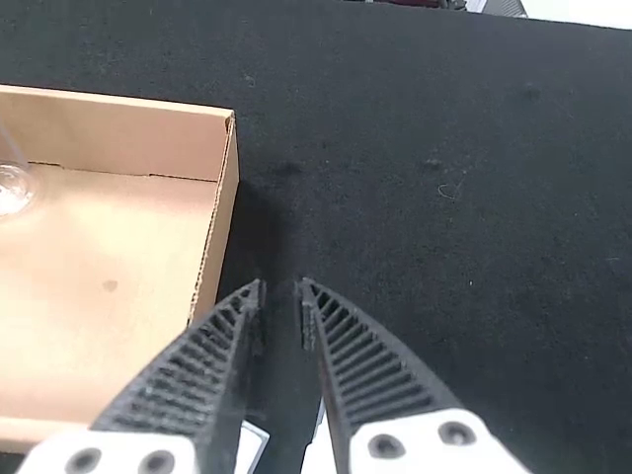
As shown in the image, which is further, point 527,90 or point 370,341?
point 527,90

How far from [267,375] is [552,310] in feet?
0.48

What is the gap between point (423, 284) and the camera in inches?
9.08

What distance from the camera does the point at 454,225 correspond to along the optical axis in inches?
9.95

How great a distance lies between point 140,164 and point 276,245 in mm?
89

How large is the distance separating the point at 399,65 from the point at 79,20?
0.789 feet

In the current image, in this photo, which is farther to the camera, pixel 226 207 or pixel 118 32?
pixel 118 32

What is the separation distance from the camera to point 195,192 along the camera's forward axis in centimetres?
25.2

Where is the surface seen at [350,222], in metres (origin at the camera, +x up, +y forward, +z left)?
(0.005, 0.249, -0.022)

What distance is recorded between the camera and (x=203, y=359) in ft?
0.33

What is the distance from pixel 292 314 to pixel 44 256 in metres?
0.13

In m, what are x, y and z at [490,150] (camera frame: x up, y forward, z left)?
(0.052, 0.287, -0.116)

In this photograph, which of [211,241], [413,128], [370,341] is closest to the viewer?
[370,341]

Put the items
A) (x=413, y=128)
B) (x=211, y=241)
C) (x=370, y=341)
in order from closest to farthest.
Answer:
(x=370, y=341) → (x=211, y=241) → (x=413, y=128)

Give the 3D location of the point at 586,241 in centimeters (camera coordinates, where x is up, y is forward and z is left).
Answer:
(-0.5, 25.3, -15.5)

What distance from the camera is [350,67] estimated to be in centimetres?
32.4

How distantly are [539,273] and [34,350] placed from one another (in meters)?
0.25

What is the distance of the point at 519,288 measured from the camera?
23.3 centimetres

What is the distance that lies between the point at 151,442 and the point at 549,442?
0.601ft

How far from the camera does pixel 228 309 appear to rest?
119mm

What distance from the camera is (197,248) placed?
232mm

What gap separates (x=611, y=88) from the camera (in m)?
0.33

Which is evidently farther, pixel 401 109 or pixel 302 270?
pixel 401 109
